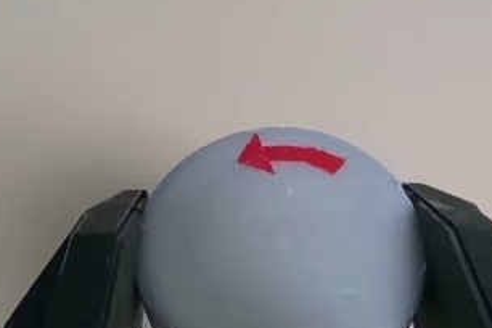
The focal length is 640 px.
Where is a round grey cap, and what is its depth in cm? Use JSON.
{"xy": [282, 261], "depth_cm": 10.4}
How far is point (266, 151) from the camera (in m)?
0.12
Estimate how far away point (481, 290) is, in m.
0.09
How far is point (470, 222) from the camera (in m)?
0.10
